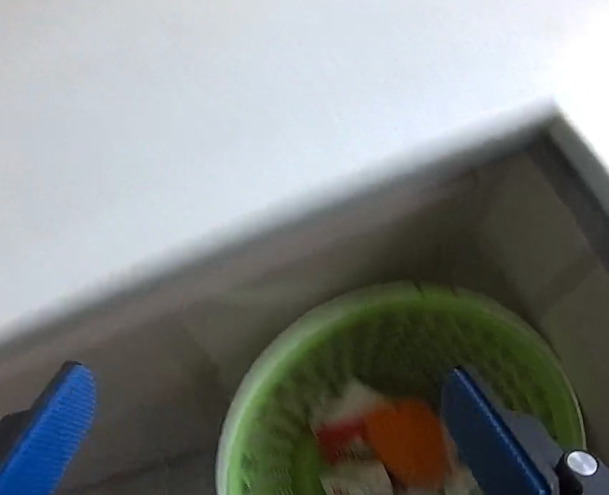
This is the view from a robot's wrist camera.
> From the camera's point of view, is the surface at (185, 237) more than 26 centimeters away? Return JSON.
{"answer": false}
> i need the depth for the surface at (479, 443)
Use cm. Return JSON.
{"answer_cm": 9.0}
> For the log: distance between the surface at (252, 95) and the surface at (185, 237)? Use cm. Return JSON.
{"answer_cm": 8.2}
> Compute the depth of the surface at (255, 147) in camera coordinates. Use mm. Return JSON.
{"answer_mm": 195}
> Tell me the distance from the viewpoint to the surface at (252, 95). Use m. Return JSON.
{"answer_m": 0.210}
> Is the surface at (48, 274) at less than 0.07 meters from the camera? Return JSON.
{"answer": false}
